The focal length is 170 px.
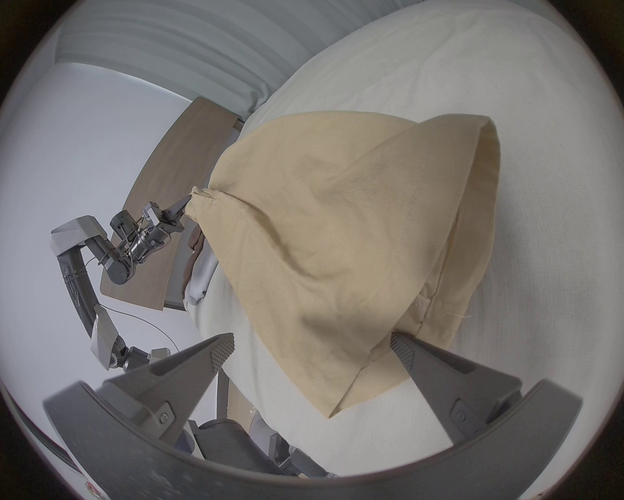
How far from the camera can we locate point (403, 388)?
0.285 feet

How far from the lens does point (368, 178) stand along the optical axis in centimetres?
8.5

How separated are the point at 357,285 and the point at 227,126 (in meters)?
1.52

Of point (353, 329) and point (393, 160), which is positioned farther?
point (353, 329)

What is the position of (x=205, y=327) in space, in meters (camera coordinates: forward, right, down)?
(0.404, -0.300, 0.218)

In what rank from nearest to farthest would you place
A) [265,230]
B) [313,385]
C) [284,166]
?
1. [313,385]
2. [284,166]
3. [265,230]

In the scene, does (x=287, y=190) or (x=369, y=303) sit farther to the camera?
(x=287, y=190)

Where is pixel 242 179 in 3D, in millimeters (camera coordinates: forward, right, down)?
(209, -94, -96)

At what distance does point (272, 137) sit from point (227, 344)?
18.2cm

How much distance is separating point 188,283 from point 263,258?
53.9 cm

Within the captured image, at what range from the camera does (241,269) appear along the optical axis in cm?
19.2

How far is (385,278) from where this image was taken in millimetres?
89

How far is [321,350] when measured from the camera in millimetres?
120

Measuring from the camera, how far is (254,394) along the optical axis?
0.636 ft

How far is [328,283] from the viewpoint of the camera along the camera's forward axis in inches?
4.65

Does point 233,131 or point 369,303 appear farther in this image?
point 233,131

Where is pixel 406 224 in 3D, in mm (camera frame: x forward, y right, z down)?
(76, 47, -13)

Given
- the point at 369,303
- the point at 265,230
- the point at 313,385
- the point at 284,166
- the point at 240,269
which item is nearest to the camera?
the point at 369,303

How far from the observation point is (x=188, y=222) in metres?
0.87

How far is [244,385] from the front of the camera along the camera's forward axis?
21.7 centimetres

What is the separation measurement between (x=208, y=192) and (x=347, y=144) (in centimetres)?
25.1

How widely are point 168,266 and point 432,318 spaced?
3.639 ft

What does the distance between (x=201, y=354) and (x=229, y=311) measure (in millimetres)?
279
